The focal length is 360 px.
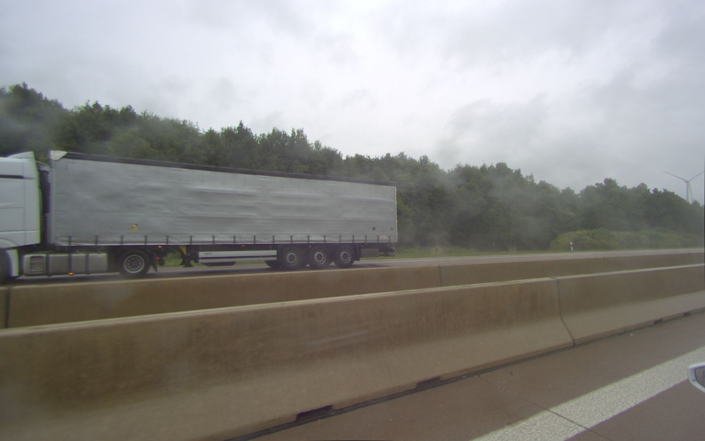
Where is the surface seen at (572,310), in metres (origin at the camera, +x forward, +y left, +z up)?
(4.87, -2.93, -1.14)

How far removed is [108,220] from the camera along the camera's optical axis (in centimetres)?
1276

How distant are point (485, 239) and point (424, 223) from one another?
46.6 m

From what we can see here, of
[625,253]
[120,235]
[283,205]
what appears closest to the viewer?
[625,253]

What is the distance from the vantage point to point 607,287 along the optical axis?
541 cm

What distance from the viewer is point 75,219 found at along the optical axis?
11682mm

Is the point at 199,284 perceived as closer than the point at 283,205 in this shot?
Yes

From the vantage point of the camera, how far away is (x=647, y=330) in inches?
214

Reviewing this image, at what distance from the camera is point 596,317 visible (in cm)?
512

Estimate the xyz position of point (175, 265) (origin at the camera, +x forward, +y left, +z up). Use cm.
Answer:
(453, 225, -51)

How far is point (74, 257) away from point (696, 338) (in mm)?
15292

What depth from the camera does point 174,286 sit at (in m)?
4.51

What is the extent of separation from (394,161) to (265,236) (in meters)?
57.7

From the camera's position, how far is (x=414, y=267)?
255 inches

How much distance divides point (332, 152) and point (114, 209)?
181ft

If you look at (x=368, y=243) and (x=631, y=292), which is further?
(x=368, y=243)

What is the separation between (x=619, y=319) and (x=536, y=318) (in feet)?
6.05

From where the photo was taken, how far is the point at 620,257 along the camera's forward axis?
34.1ft

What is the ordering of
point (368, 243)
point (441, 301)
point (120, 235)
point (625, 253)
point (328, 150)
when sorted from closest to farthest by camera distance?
point (441, 301), point (625, 253), point (120, 235), point (368, 243), point (328, 150)

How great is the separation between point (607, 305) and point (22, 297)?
1498 cm

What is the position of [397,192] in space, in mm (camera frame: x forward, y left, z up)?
(18830, -2210, 1518)

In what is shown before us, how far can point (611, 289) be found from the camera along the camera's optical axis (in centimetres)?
540
